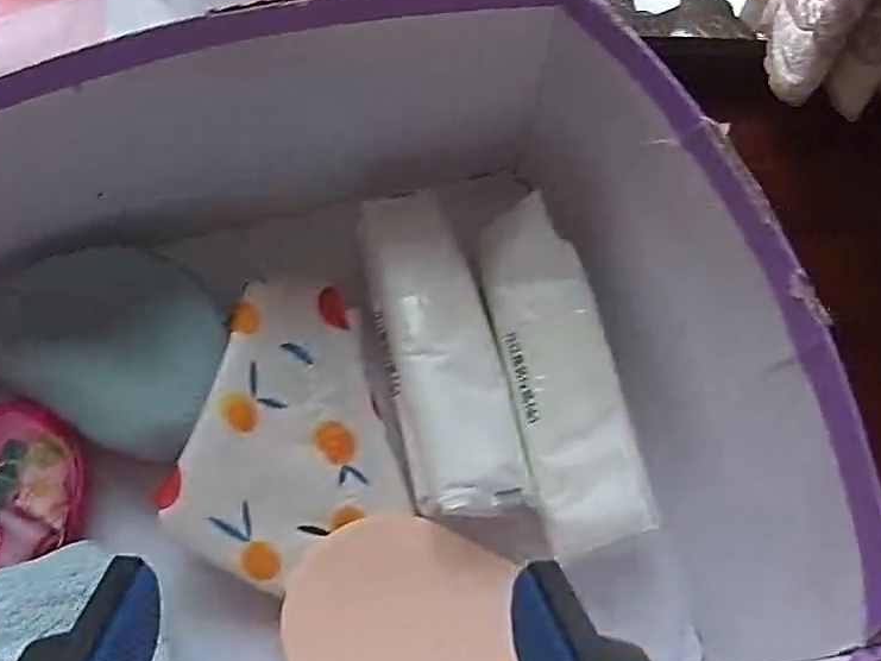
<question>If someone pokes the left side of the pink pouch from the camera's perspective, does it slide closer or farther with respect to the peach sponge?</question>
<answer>closer</answer>
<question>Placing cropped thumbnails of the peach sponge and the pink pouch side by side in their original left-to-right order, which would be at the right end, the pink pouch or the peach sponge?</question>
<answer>the peach sponge</answer>
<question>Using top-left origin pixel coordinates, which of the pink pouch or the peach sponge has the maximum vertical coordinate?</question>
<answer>the peach sponge</answer>
